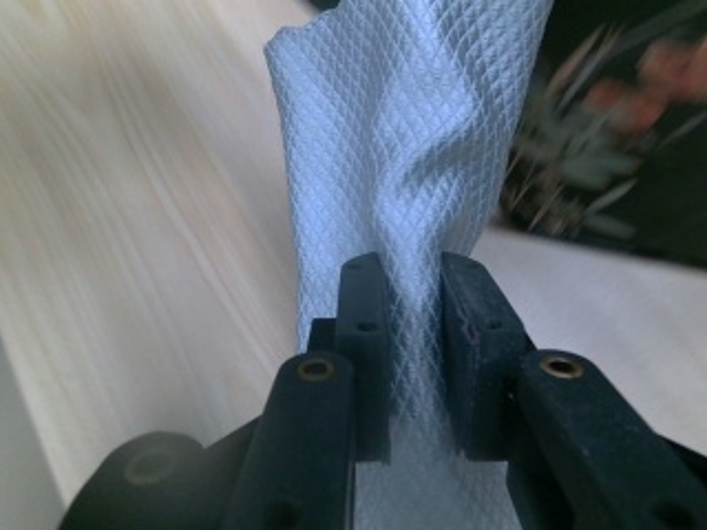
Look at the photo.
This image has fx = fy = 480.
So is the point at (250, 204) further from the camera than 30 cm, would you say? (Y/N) N
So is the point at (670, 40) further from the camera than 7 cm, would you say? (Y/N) Y
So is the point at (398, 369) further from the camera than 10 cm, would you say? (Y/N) N
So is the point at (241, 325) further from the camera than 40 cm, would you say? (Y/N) N
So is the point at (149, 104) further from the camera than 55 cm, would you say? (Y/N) N
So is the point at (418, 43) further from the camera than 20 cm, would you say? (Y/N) N
